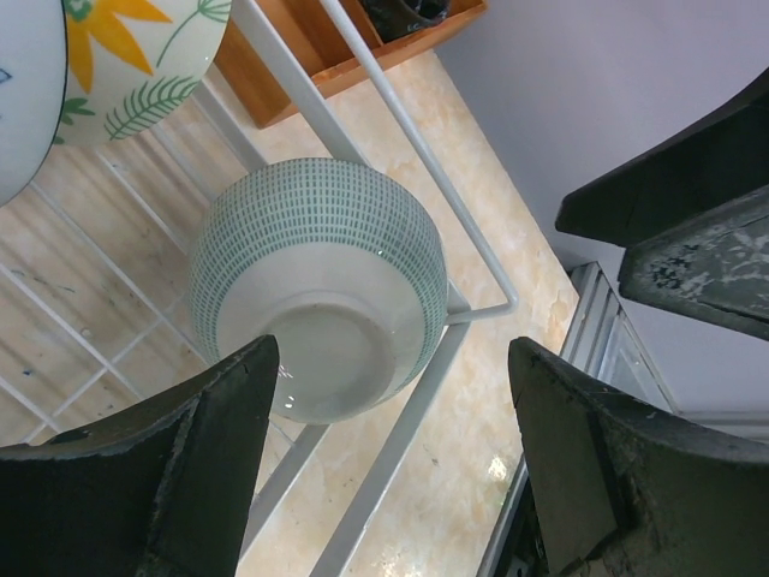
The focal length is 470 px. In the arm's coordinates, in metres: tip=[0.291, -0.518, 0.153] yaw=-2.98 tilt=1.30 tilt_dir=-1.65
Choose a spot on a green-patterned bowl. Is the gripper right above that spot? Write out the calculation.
Green-patterned bowl: pixel (320, 289)
Spot straight below the gripper: (366, 356)
Offset right in the picture ≈ -0.021 m
Offset up in the picture ≈ 0.019 m
Picture right, in the arm's axes = (cos(yaw), sin(yaw)) = (cos(-2.98), sin(-2.98)) = (-0.987, -0.161)
Picture up, in the arm's axes = (-sin(yaw), cos(yaw)) = (0.161, -0.987)
Move = offset right · picture right + offset up · picture up = -0.021 · (-0.987, -0.161) + 0.019 · (0.161, -0.987) = (0.024, -0.015) m
New position = tip + move = (0.291, -0.518) + (0.024, -0.015) = (0.315, -0.533) m
Distance to move = √(0.024² + (-0.015)²) = 0.028 m
Lined up (within 0.02 m)? 0.028 ≥ 0.02, so no
